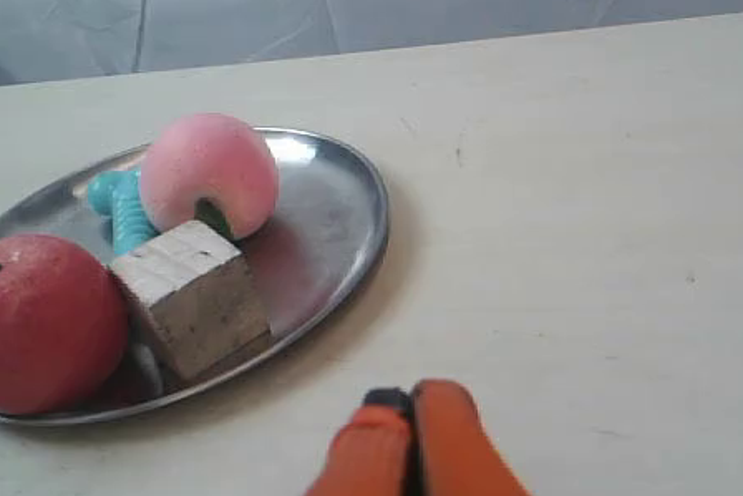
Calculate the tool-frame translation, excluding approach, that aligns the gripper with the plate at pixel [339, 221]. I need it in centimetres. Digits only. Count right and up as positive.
-4.2, -9.6
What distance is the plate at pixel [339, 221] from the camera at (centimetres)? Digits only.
49.1
